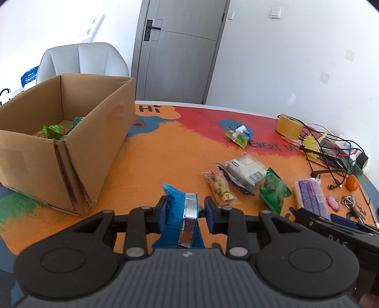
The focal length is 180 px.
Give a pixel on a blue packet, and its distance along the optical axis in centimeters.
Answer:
(179, 213), 12.5 centimeters

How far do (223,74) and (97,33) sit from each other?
1.261 m

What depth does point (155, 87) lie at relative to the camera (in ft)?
5.480

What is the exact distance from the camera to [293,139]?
1.386 feet

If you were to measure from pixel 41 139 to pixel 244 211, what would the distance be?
0.711 ft

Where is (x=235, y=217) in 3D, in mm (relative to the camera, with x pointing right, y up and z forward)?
(26, -32, 90)

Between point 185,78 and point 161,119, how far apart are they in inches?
60.22

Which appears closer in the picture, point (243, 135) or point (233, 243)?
point (233, 243)

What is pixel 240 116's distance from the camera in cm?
47.8

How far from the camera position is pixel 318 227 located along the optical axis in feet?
0.403

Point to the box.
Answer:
(70, 132)

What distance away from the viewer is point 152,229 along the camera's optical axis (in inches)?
3.75

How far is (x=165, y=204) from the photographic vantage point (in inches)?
4.83

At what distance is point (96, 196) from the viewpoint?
0.148 metres

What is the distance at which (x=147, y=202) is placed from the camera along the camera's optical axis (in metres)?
0.188

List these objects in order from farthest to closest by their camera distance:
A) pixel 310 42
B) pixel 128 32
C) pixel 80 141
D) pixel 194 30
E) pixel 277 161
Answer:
pixel 194 30 → pixel 128 32 → pixel 310 42 → pixel 277 161 → pixel 80 141

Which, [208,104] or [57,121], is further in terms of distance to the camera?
[208,104]

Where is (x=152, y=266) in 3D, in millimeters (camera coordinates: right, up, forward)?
(-12, -36, 51)

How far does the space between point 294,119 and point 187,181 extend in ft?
1.368
